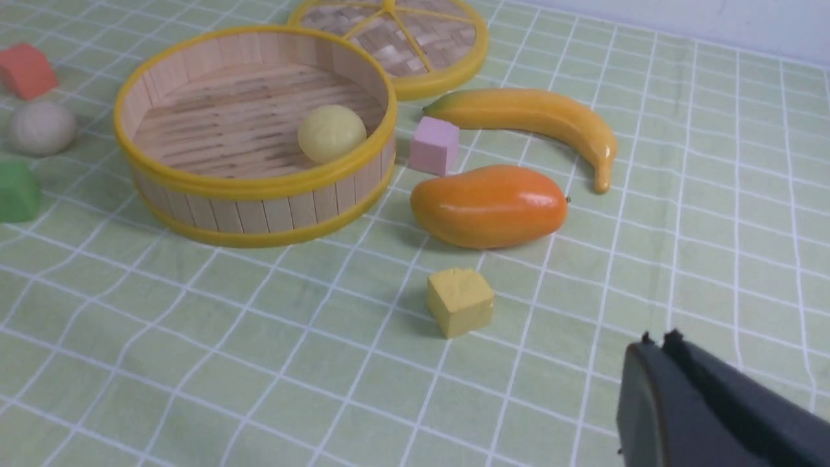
**Question:** If the green cube at (18, 180) and the yellow cube at (459, 292) were packed in a box in reverse order from how the photo shows them, which side would the yellow cube at (459, 292) be on, left or right?
**Answer:** Left.

**Question:** Does a push to the right in the image carry the green cube at (18, 180) toward or away from the yellow cube at (459, 292)?
**Answer:** Toward.

